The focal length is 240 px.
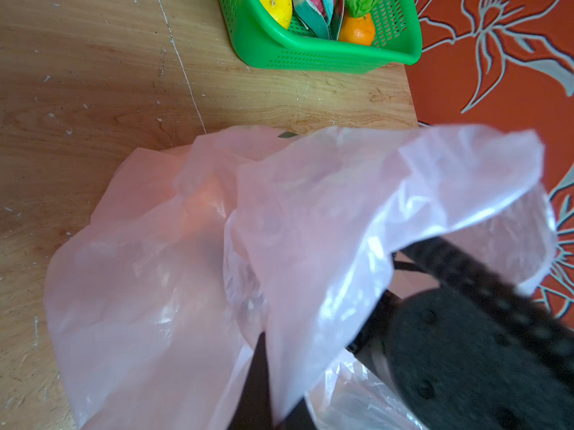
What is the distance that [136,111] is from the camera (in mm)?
235

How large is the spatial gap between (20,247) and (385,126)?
58.1cm

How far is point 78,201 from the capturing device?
19.8cm

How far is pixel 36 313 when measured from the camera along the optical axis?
6.89 inches

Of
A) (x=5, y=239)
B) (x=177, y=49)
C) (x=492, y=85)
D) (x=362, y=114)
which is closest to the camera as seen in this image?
(x=5, y=239)

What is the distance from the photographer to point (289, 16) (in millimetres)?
290

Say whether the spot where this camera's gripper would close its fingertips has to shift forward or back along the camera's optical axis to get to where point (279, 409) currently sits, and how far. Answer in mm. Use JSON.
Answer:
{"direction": "back", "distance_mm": 34}

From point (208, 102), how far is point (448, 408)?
0.315 m

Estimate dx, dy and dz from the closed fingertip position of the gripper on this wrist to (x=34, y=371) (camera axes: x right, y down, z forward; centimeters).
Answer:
(-18.6, 6.4, 7.5)

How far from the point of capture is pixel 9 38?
0.593 ft

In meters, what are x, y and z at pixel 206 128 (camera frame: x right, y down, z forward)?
(-0.097, -0.098, 0.279)

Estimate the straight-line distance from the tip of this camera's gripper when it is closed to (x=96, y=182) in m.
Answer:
0.215

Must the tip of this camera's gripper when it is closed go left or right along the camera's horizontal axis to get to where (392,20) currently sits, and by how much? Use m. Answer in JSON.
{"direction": "right", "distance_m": 0.201}

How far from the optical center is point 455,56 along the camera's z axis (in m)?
0.602

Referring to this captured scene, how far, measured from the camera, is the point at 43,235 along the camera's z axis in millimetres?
182

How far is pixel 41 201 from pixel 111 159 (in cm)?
6.3

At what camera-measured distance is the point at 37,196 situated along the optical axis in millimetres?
182

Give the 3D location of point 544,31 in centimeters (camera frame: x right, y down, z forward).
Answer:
(49.5, -33.3, 49.7)

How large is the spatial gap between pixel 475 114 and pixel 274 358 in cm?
73.8

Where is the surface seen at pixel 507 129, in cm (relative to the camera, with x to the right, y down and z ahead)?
(48.2, -17.8, 56.5)

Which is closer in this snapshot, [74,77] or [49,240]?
[49,240]

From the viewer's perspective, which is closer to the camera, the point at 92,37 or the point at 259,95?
the point at 92,37

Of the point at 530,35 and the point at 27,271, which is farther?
the point at 530,35

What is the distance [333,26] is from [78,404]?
1.717 ft

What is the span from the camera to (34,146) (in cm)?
18.4

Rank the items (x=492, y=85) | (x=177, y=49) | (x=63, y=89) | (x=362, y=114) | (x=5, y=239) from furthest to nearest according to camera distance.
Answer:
(x=492, y=85) > (x=362, y=114) > (x=177, y=49) > (x=63, y=89) > (x=5, y=239)

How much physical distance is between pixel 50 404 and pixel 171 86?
291 mm
